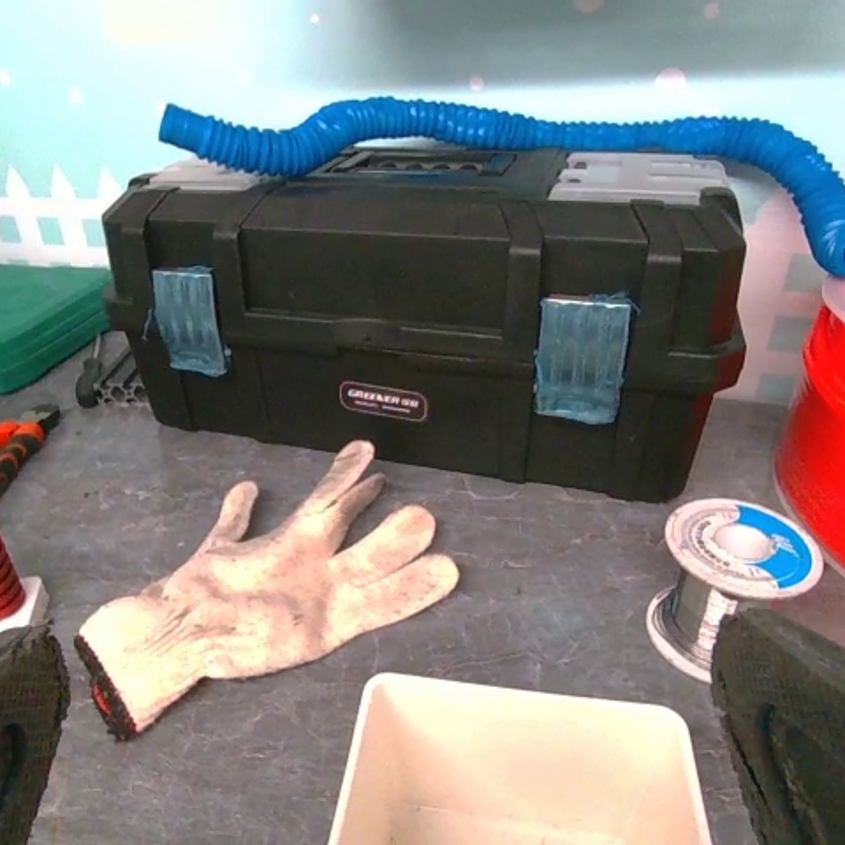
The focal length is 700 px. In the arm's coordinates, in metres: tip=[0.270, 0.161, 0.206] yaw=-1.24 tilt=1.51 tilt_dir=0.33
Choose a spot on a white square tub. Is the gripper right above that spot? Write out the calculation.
White square tub: pixel (518, 766)
Where the gripper would land: below the picture
Error right in the picture ≈ 0.050 m
Error up in the picture ≈ 0.093 m
Picture right, in the arm's axes = (cos(yaw), sin(yaw)) = (cos(-1.24), sin(-1.24)) = (0.325, -0.946)
Picture up, in the arm's axes = (-sin(yaw), cos(yaw)) = (0.946, 0.325)
Move = error right × picture right + error up × picture up = 0.050 × (0.325, -0.946) + 0.093 × (0.946, 0.325) = (0.104, -0.017) m
New position = tip + move = (0.270, 0.161) + (0.104, -0.017) = (0.374, 0.144) m
Length of the move = √(0.104² + (-0.017)²) = 0.105 m
Lined up (within 0.02 m)? 0.105 ≥ 0.02, so no
